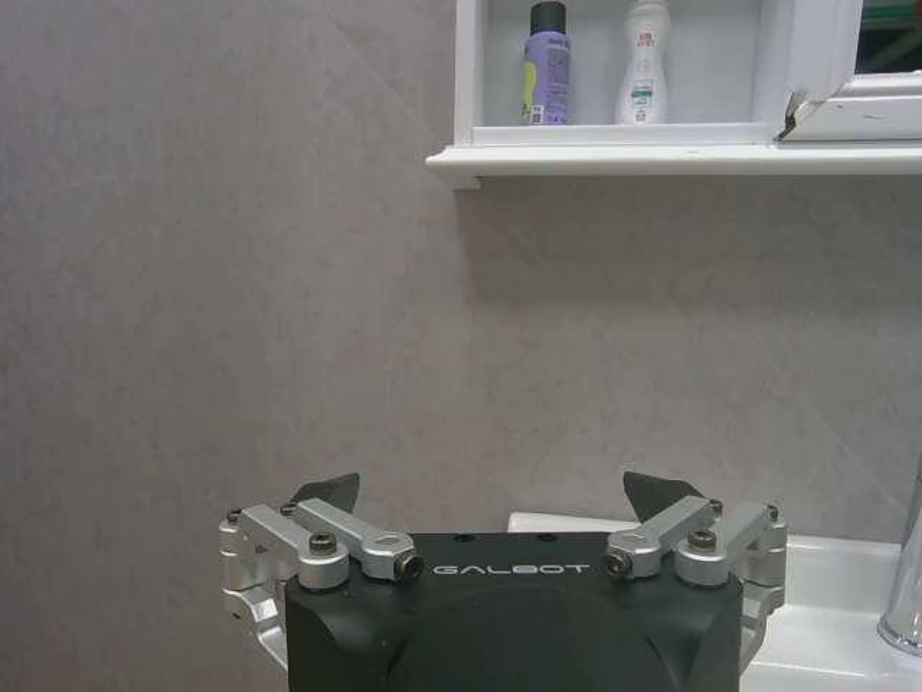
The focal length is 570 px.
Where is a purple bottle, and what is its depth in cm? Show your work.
Position in the image: (545, 101)
Edge pixels: (524, 62), (567, 64)
Apparent size = sqrt((567 - 524)**2 + (64 - 62)**2) = 43 px
Real size ~ 4.1 cm
Distance = focal length * real size / apparent size = 570 * 4.1 / 43 = 54.3 cm
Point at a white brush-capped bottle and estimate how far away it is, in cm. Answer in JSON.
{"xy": [641, 97], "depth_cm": 53.3}
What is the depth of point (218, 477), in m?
0.74
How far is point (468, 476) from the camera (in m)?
0.68
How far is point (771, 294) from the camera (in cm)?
58.5
